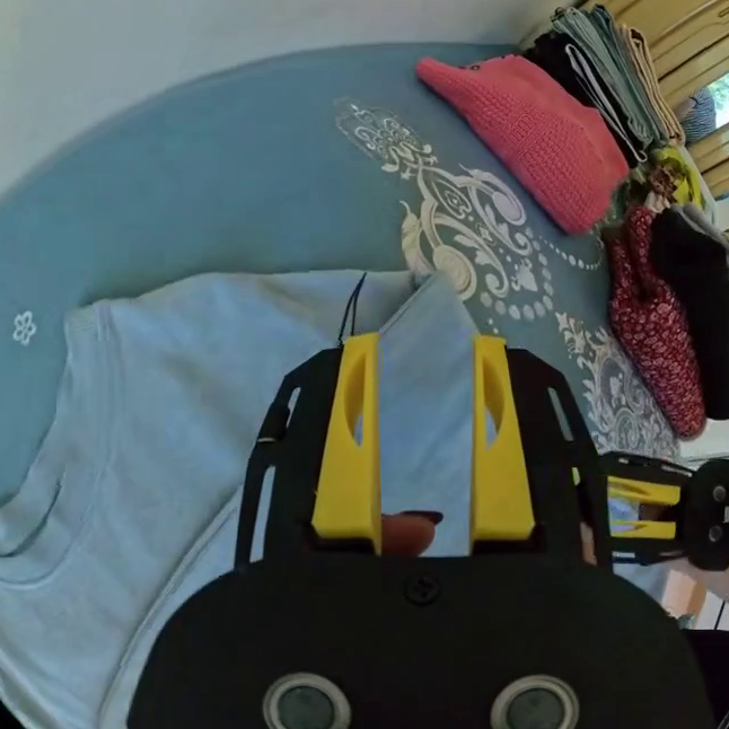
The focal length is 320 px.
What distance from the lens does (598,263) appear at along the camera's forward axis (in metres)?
0.446

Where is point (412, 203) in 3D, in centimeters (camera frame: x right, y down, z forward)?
(4.7, -17.4, 31.2)

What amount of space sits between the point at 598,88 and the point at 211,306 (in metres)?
0.839

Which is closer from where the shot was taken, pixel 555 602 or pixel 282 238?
pixel 555 602

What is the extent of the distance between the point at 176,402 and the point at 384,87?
454mm

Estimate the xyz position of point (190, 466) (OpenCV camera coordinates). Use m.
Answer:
(-0.119, 0.068, 0.193)

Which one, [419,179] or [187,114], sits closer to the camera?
[187,114]

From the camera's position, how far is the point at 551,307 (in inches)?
14.36

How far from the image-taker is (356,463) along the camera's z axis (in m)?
0.077

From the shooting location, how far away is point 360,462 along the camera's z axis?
0.254ft

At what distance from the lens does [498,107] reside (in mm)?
330

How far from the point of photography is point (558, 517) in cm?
5.8

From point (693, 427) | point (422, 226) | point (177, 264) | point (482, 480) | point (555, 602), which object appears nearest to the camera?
point (555, 602)

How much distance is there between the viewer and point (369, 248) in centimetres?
28.2

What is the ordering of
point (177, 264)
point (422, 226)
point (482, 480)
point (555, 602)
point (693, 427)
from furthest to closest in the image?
point (693, 427), point (422, 226), point (177, 264), point (482, 480), point (555, 602)

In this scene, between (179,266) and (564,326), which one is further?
(564,326)

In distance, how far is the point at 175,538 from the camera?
18.1 centimetres

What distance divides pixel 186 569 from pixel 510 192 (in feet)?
1.834

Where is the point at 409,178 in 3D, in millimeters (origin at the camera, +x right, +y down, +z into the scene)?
(44, -209, 317)

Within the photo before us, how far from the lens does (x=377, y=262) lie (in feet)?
0.929

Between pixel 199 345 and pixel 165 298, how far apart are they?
0.043 m

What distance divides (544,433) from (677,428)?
0.709 meters

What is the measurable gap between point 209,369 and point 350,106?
0.339m
